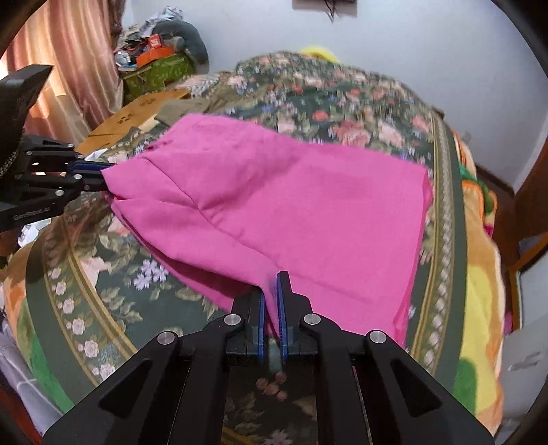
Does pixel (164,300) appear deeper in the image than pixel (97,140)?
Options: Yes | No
No
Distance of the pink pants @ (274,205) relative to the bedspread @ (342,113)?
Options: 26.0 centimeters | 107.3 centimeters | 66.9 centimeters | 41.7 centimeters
26.0 centimeters
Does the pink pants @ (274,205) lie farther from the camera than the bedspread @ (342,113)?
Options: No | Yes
No
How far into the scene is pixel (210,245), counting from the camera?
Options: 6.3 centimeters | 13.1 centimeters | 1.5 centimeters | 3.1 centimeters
13.1 centimeters
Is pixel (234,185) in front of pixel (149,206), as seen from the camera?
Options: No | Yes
No
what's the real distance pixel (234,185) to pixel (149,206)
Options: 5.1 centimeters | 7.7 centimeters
7.7 centimeters
